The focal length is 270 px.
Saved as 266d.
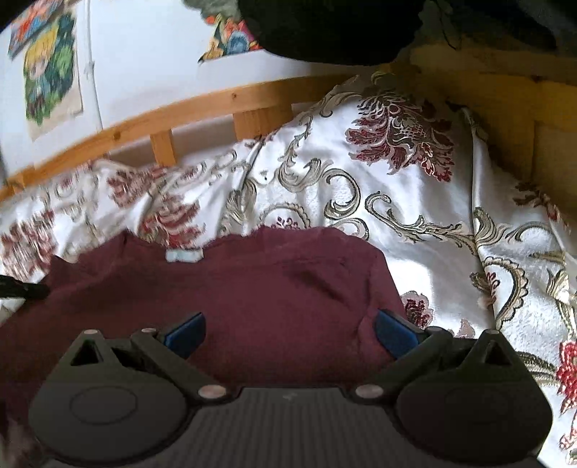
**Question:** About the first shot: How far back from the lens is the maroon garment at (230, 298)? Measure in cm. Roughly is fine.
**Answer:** 21

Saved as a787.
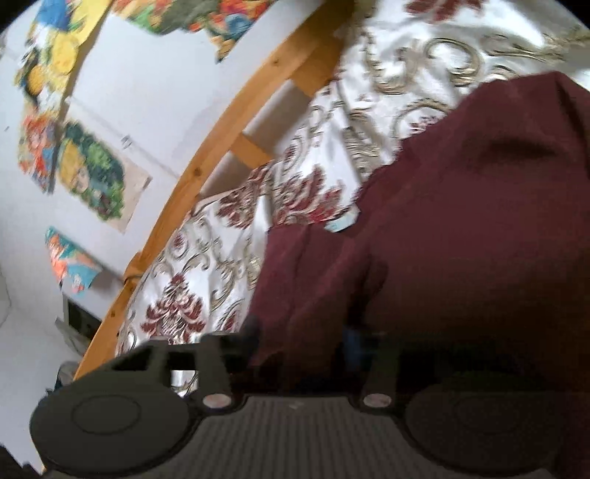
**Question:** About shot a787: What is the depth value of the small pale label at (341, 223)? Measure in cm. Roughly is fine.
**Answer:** 24

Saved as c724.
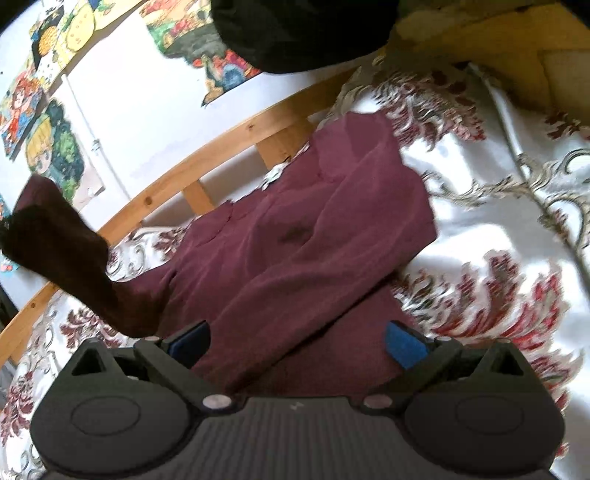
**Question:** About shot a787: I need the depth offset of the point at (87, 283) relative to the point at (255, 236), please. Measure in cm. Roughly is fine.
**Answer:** 33

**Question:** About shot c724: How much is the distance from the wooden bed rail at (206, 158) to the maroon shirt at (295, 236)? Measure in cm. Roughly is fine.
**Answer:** 34

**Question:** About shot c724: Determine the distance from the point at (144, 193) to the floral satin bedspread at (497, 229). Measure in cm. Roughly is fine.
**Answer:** 64

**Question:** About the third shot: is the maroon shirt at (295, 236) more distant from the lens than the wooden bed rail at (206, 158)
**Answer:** no

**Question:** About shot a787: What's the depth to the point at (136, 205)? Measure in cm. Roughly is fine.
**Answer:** 68

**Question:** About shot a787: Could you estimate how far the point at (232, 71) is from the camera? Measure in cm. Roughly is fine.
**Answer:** 46

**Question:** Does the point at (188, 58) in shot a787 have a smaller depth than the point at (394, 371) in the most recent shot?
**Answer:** no

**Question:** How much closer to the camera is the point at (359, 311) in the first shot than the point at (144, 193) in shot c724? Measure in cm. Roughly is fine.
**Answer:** 38

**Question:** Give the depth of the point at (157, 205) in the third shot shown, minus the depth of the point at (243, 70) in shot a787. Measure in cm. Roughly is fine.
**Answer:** 10

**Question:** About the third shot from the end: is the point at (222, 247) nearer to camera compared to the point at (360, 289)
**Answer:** no

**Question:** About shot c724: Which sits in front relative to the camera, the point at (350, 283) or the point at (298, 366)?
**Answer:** point at (298, 366)

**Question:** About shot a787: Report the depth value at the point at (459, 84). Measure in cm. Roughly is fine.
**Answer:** 15

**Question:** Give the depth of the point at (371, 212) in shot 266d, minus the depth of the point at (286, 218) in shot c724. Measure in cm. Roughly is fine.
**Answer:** -7

